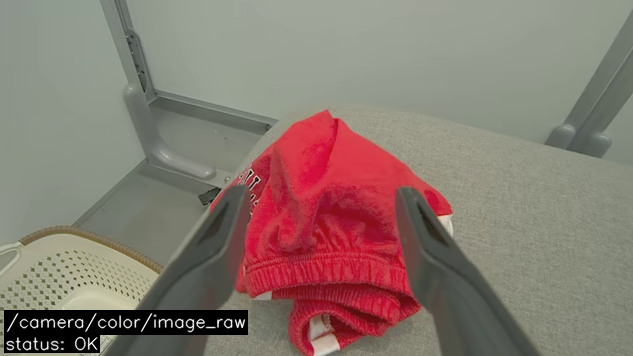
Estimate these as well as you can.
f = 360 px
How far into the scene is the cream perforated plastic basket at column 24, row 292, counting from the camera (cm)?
57.4 centimeters

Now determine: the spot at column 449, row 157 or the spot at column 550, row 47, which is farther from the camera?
the spot at column 550, row 47

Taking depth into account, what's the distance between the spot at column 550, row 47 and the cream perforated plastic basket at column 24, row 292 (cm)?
97.2 centimeters

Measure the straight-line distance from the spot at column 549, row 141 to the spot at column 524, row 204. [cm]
46.2 centimeters

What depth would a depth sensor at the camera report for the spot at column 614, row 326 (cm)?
26.1 centimeters

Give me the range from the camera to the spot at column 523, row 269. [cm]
29.3 centimeters

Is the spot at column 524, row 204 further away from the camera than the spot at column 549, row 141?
no

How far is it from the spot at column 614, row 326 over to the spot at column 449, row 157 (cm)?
20.5 centimeters

